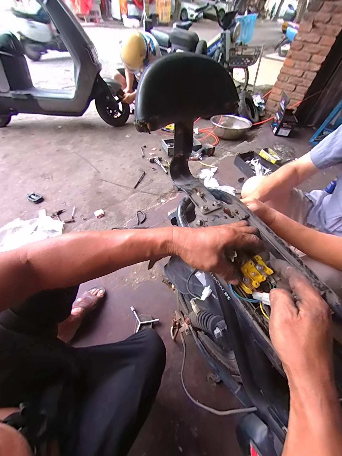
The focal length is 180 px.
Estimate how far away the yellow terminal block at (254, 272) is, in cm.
27.5
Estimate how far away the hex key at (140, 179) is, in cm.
138.9
